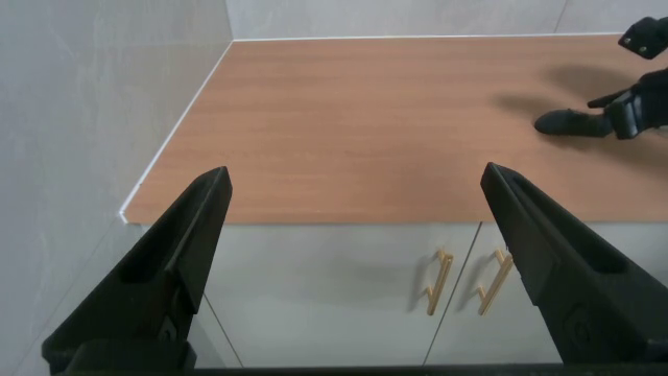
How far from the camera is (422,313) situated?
59.9 cm

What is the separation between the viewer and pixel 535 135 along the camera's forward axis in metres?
0.503

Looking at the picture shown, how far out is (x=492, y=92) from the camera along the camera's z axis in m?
0.604

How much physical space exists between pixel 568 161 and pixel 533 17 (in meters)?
0.519

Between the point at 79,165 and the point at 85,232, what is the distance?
0.218ft

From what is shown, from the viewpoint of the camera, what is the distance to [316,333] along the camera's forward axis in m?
0.648

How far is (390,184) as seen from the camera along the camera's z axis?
426mm

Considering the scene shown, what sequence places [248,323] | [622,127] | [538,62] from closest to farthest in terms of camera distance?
[622,127]
[248,323]
[538,62]

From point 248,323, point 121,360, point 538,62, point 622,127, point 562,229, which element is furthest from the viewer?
point 538,62

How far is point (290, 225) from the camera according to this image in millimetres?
395

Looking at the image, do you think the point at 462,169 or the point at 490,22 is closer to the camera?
the point at 462,169

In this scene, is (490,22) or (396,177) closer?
(396,177)

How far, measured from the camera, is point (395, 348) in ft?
2.362

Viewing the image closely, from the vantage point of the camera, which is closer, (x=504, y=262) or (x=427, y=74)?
(x=504, y=262)

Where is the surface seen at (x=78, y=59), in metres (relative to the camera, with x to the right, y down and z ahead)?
(-0.245, -0.129, 0.330)

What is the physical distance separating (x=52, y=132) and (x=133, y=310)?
31.8cm

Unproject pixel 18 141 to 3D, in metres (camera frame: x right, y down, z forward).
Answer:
(-0.246, -0.040, 0.268)

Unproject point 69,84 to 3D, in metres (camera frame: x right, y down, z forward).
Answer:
(-0.245, -0.101, 0.318)

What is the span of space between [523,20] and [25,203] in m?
0.961

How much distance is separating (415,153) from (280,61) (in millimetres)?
399

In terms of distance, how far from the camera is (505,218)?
0.369 ft

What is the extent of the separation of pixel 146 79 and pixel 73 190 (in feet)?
0.628

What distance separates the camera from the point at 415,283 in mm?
517
